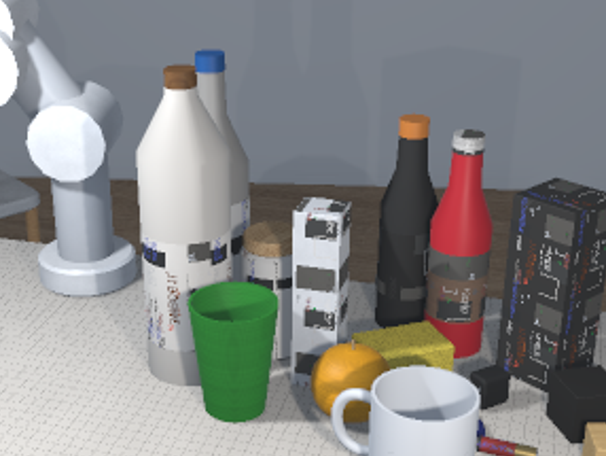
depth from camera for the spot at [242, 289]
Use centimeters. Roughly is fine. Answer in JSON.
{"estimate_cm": 99}
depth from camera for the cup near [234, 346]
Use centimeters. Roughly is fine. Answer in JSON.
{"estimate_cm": 93}
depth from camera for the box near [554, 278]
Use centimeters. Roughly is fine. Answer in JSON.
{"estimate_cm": 99}
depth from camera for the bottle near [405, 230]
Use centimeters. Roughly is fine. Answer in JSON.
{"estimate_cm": 109}
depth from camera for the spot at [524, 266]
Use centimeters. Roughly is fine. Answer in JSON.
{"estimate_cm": 101}
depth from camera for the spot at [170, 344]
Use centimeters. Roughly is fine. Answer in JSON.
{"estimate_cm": 102}
